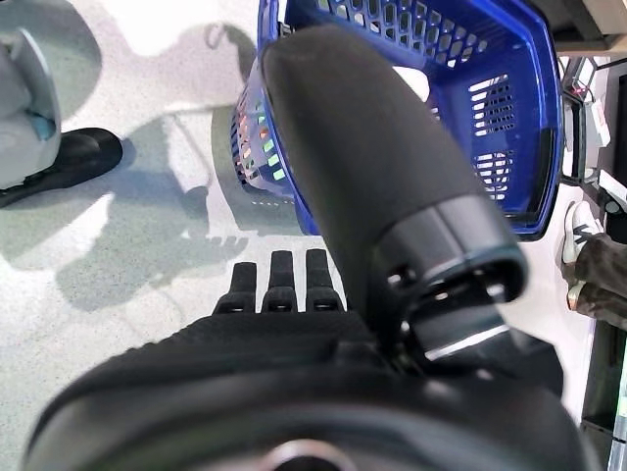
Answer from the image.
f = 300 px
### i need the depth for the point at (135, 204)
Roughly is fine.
~466 mm

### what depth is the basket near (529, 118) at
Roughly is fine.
~460 mm

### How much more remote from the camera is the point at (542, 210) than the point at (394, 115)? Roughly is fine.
~352 mm

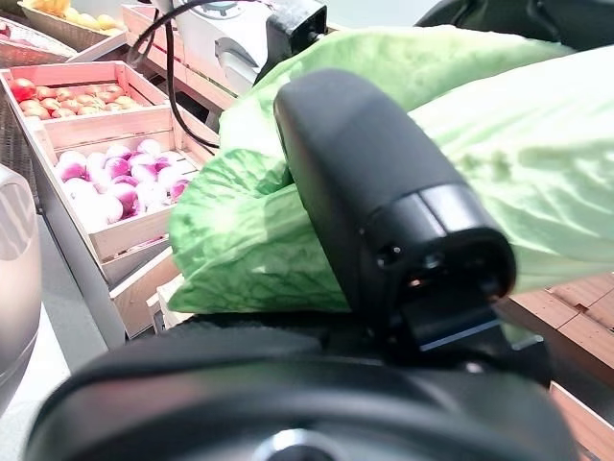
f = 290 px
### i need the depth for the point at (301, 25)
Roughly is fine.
~186 mm

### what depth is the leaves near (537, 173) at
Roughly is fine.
~83 mm

